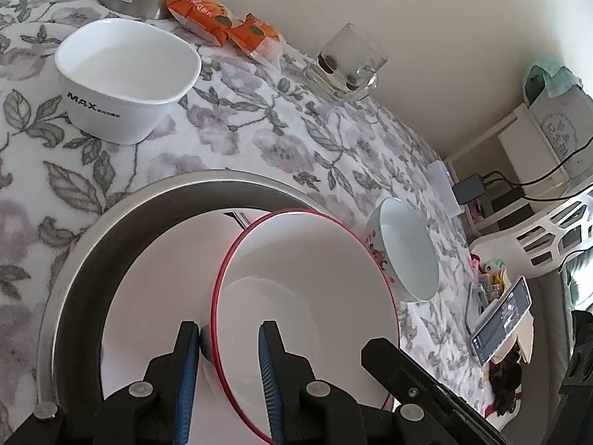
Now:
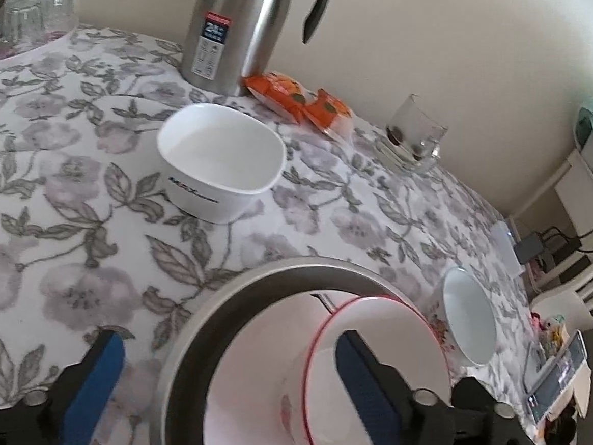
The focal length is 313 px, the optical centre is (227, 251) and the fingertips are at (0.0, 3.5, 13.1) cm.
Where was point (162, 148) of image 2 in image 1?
[62, 63]
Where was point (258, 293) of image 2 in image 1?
[160, 214]
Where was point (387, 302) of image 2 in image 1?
[313, 217]
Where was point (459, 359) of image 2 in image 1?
[401, 294]
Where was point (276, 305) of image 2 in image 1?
[181, 225]
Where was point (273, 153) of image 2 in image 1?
[185, 64]
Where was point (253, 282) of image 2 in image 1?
[152, 200]
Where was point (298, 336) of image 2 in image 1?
[208, 262]
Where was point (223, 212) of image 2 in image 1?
[128, 130]
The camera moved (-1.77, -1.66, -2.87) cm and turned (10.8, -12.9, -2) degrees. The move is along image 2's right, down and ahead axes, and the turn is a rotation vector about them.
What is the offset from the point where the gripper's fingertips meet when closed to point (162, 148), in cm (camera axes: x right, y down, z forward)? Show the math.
Match in image 1: (62, 63)
Lens distortion: too large to triangulate
Estimated depth ≈ 24.6 cm
Right of the camera ≈ -5.3 cm
Down from the camera ≈ -8.5 cm
From the fingertips = (right, down, depth) - fingertips = (-5.3, -8.5, 24.6) - (0.0, 3.5, 13.1) = (-5.3, -12.0, 11.5) cm
Would closing now pinch that exact spot? no
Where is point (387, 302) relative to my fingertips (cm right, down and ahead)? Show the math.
Match in image 1: (313, 217)
Lens distortion: too large to triangulate
Estimated depth ≈ 16.7 cm
Right of the camera ≈ 9.5 cm
Down from the camera ≈ 3.0 cm
From the fingertips = (right, down, depth) - fingertips = (9.5, 3.0, 16.7) - (0.0, 3.5, 13.1) = (9.5, -0.5, 3.6) cm
Would closing now pinch that exact spot? no
